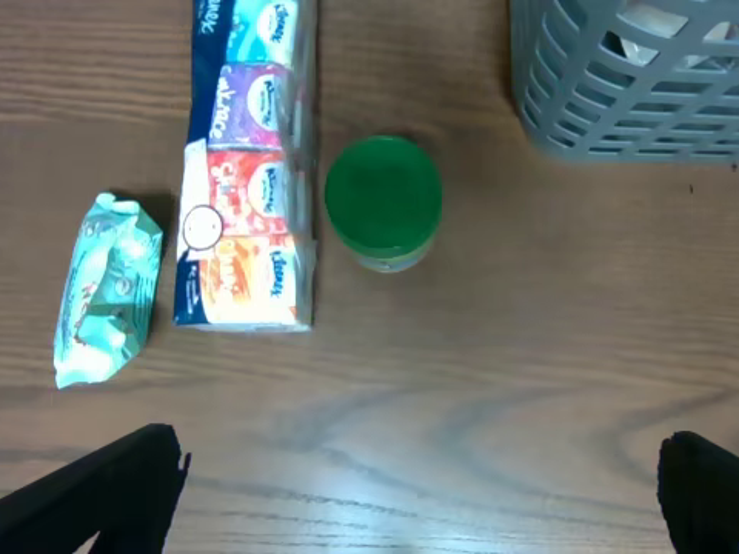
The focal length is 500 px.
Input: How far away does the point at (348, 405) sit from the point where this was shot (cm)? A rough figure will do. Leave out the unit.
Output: 34
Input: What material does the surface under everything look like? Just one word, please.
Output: Wood
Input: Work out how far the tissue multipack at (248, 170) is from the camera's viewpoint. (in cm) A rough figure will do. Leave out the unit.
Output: 31
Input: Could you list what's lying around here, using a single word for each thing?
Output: Packet, tissues, jar, basket, gripper
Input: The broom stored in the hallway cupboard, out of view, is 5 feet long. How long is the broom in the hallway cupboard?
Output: The broom is 5 feet long.
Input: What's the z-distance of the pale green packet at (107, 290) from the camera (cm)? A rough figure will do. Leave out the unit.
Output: 33
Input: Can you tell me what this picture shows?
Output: A teal foil packet, a multipack of colourful tissue packs, a green-lidded container and part of a grey plastic basket sit on a wooden surface, with dark gripper fingers at the lower edges.
